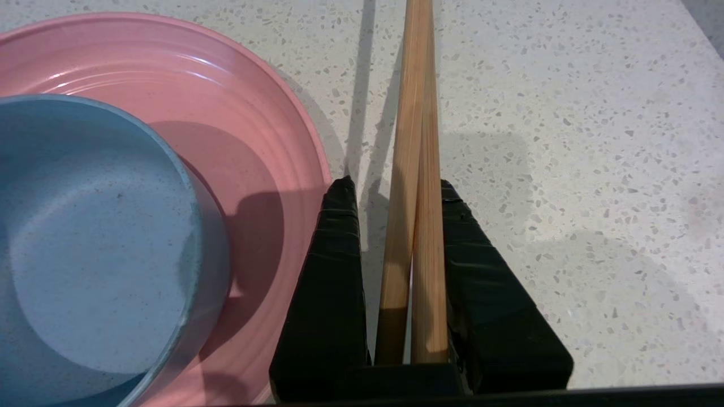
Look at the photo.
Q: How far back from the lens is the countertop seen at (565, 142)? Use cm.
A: 18.5cm
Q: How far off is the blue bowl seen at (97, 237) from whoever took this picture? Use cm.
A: 16.6cm
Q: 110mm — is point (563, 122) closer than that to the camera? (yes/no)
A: no
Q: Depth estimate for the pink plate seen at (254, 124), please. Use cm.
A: 17.8cm
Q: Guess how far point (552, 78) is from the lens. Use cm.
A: 19.5cm
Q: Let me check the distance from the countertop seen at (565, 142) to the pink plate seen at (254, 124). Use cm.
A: 15.6cm
